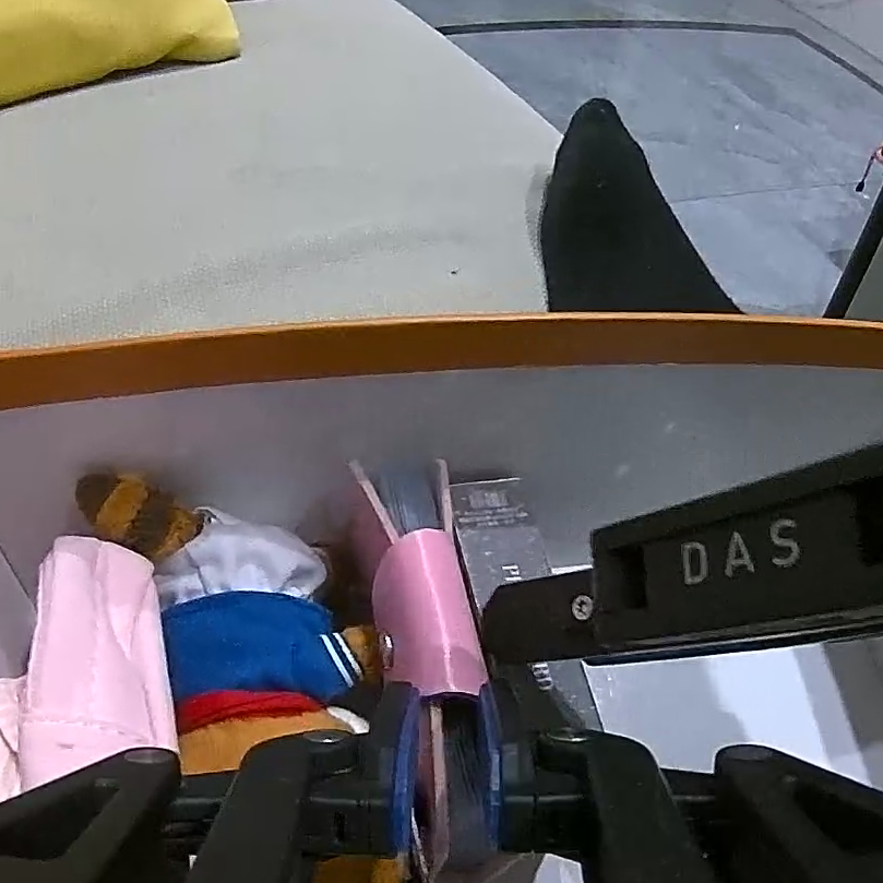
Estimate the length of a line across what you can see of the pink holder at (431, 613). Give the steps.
True size: about 2.2 cm
Opposite edges: (376, 629), (472, 607)
Apparent size = sqrt((472 - 376)^2 + (629 - 607)^2) = 98 px
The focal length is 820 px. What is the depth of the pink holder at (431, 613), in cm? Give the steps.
Depth = focal length * true size / apparent size = 820 * 2.2 / 98 = 18.4 cm
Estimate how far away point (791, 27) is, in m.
1.89
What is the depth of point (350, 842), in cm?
9.3
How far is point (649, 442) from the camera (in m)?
0.23
